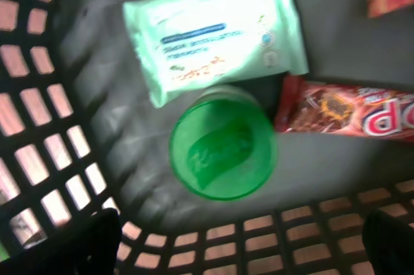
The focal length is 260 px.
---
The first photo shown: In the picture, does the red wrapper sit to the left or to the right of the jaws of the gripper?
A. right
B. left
A. right
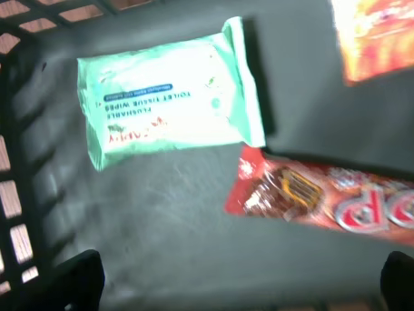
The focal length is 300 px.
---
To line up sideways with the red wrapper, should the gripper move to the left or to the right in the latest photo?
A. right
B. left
A. right
